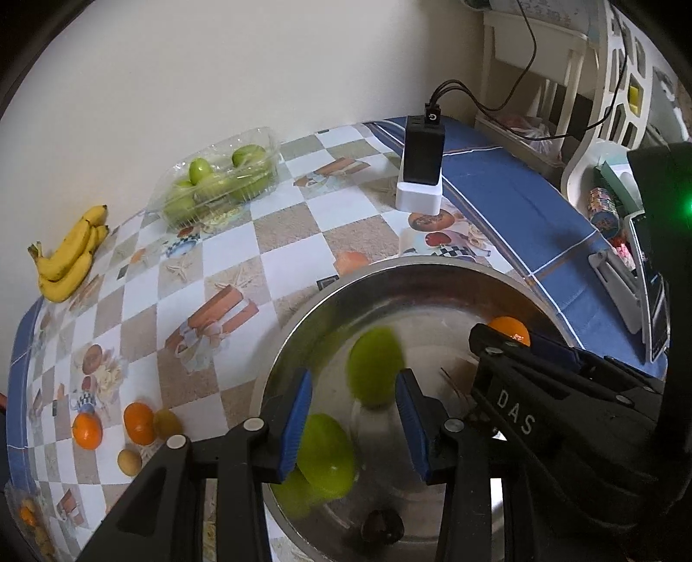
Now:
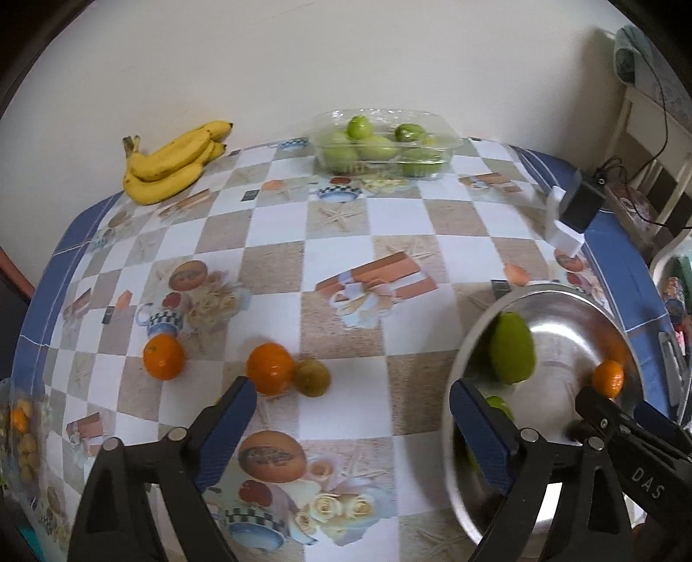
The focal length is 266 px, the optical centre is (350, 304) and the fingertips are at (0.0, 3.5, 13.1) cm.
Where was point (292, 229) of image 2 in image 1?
[149, 294]
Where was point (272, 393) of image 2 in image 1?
[148, 442]
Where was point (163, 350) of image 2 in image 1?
[82, 426]
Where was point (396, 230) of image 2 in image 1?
[225, 264]
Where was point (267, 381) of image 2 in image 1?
[137, 435]
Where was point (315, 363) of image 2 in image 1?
[164, 413]
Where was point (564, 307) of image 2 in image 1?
[408, 281]
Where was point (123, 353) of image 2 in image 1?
[70, 436]
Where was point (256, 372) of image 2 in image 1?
[128, 429]
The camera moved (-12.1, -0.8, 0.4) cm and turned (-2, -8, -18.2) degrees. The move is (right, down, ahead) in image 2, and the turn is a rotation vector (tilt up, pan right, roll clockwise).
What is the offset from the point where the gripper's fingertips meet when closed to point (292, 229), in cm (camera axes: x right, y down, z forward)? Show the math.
In image 1: (149, 294)
Lens distortion: too large to triangulate
Depth by eye ≈ 27.0 cm
Right of the camera ≈ -6.2 cm
Down from the camera ≈ -8.0 cm
Offset = (right, down, depth) - fingertips = (-6.2, -8.0, 27.0) - (0.0, 3.5, 13.1) = (-6.2, -11.5, 13.9) cm
If I closed now, would that point be between the fingertips? no
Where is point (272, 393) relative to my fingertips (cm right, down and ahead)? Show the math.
In image 1: (148, 442)
Lens distortion: too large to triangulate
Depth by eye ≈ 17.3 cm
Right of the camera ≈ -5.4 cm
Down from the camera ≈ 6.2 cm
Offset = (right, down, depth) - fingertips = (-5.4, 6.2, 17.3) - (0.0, 3.5, 13.1) = (-5.4, 2.7, 4.2) cm
If I closed now, would that point be between the fingertips? no
